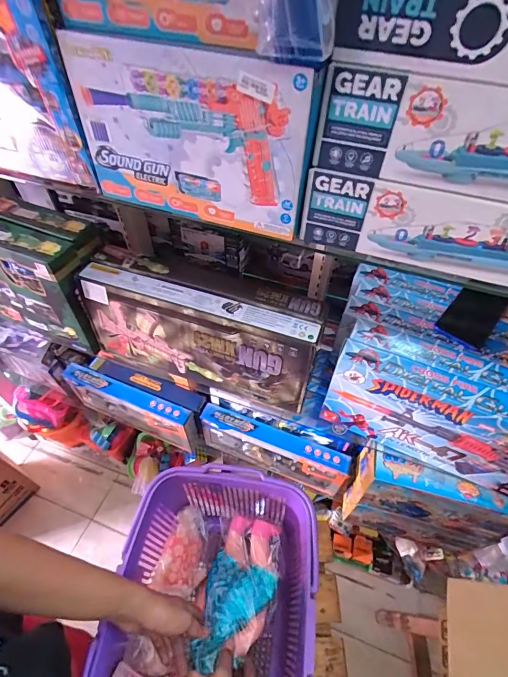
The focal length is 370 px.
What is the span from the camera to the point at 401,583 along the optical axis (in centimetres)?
122.4

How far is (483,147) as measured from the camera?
292 mm

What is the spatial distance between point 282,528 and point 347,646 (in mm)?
757

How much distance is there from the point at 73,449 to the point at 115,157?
4.470 ft

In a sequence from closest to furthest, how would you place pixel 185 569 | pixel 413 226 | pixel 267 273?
pixel 413 226 < pixel 185 569 < pixel 267 273

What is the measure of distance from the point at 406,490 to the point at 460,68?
631 mm

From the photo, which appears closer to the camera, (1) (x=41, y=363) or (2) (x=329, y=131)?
(2) (x=329, y=131)

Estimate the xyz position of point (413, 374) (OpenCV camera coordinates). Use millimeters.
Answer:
(238, 53, 548)

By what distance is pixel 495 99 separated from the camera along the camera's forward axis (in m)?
0.268

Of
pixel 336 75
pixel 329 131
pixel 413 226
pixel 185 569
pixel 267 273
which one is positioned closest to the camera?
pixel 336 75

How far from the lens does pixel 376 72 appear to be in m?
0.280

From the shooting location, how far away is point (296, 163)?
346 mm

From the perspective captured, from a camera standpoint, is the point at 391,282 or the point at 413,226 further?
the point at 391,282

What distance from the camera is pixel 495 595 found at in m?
0.448

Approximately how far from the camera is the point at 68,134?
0.402 m

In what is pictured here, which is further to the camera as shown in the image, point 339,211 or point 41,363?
point 41,363

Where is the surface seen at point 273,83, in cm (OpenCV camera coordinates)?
(1.6, -20.6, 29.6)

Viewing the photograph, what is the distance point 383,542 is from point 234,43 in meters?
1.277

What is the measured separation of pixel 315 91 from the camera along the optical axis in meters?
0.297

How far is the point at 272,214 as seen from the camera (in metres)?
0.388

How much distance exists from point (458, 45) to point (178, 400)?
801mm

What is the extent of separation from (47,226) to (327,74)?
0.565m

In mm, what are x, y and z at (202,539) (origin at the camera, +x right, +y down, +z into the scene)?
(-100, 393, 717)
